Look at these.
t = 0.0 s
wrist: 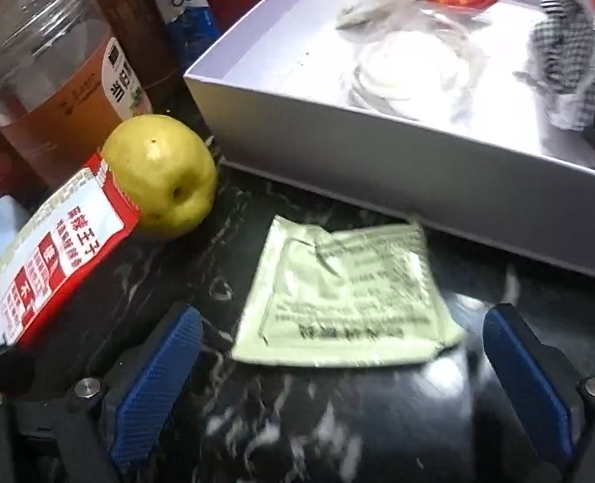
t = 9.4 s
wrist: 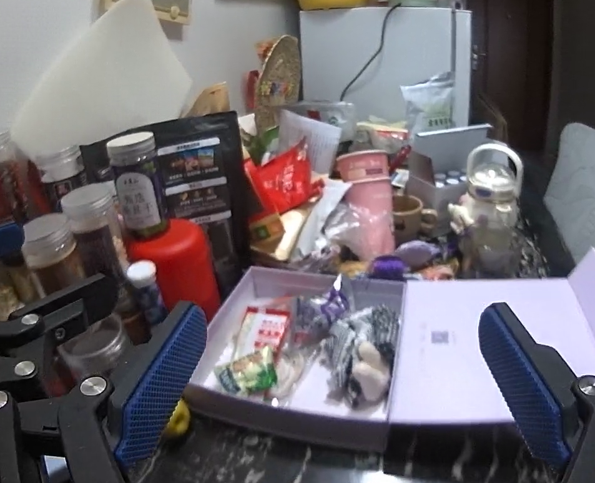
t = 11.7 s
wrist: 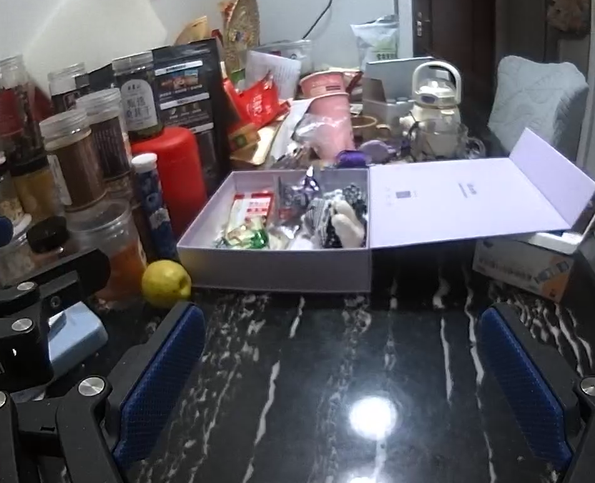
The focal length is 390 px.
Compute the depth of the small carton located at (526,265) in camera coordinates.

36.6 centimeters

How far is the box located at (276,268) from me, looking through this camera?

42.2 centimeters

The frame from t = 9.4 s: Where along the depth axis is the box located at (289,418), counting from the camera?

34.6 centimeters

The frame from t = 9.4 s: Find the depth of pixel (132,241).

43.4 centimeters

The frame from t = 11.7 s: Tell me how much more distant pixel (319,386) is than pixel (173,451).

5.1 centimeters

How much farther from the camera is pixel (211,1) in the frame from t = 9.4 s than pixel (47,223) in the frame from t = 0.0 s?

61.3 centimeters

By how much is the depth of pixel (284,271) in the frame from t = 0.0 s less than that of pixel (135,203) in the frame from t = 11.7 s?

31.6 centimeters

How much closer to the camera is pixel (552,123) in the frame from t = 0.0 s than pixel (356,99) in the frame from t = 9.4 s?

93.3 centimeters

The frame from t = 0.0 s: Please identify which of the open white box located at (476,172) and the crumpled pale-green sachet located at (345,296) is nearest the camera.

The open white box

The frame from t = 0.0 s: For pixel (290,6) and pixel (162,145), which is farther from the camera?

Pixel (290,6)

